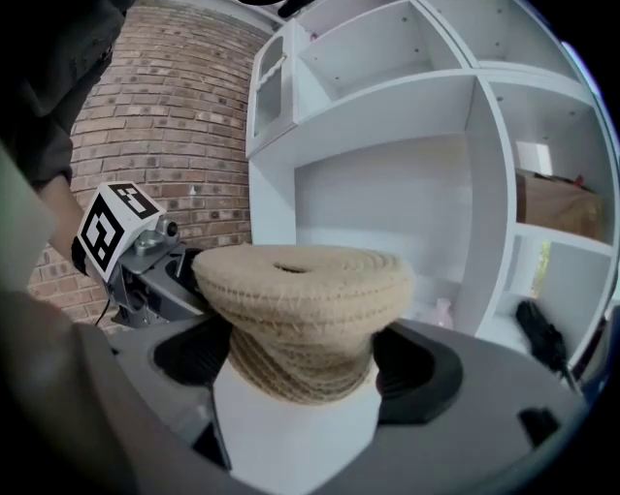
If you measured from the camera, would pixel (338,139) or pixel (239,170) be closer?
pixel (338,139)

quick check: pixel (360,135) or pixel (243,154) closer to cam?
pixel (360,135)

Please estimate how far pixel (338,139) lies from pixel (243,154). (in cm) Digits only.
48

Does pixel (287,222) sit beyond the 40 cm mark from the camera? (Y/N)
Y

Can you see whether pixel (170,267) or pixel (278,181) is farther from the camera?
pixel (278,181)

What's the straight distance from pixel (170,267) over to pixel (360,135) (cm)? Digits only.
53

